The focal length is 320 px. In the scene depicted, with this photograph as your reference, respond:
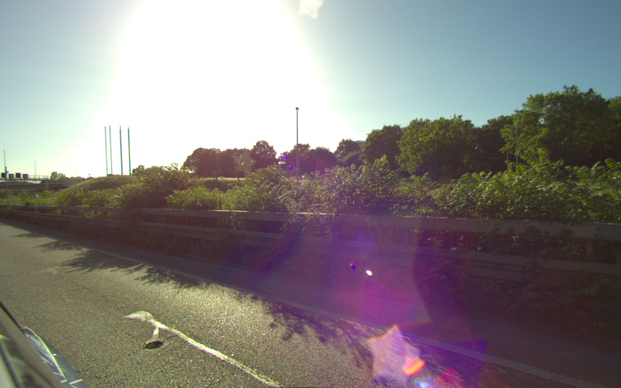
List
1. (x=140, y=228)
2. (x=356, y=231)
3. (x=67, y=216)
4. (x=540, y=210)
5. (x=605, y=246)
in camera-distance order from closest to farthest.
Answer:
1. (x=605, y=246)
2. (x=540, y=210)
3. (x=356, y=231)
4. (x=140, y=228)
5. (x=67, y=216)

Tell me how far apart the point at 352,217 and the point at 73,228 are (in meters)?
13.9

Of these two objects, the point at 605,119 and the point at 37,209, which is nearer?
the point at 37,209

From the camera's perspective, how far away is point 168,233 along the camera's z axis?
9.35 metres

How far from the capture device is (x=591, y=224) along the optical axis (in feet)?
11.9

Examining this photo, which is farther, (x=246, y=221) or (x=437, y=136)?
(x=437, y=136)

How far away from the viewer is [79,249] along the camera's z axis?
9.78m

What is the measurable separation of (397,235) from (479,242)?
4.24 feet

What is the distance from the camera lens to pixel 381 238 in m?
5.65

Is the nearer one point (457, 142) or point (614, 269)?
point (614, 269)

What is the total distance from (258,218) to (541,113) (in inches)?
2199

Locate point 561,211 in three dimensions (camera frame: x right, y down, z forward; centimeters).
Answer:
(314, 22, 395)

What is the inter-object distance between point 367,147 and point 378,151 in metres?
3.91

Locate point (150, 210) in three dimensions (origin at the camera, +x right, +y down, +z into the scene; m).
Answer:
(-4.99, 0.54, 10.36)

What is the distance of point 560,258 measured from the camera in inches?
144

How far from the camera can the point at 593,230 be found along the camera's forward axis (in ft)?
11.9

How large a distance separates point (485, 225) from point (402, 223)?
115cm

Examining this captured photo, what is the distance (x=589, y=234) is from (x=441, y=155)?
48369mm

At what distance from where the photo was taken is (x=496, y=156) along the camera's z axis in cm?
7866

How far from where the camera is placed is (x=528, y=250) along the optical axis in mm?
4018

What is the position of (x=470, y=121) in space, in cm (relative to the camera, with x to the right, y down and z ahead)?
(2361, -1005, 4637)

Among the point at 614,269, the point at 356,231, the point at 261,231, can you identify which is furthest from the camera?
the point at 261,231

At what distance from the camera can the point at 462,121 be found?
46872 millimetres
